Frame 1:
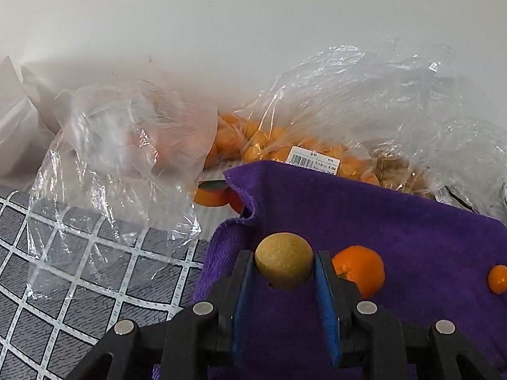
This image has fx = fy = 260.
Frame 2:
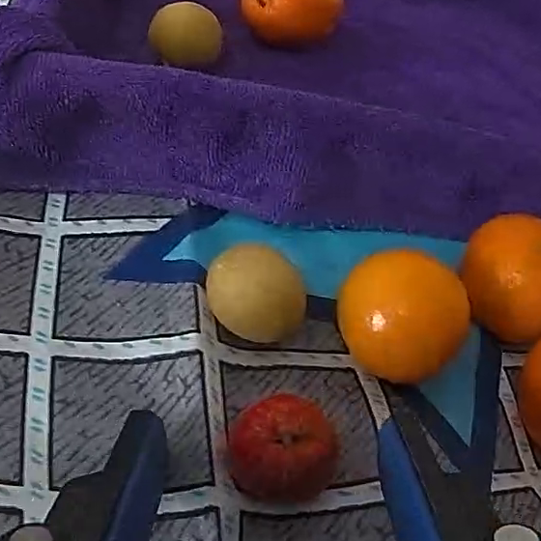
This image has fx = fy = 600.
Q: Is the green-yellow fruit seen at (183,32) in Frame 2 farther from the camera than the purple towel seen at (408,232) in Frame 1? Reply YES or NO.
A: NO.
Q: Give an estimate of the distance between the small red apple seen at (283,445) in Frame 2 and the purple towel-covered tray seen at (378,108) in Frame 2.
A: 10.0 cm.
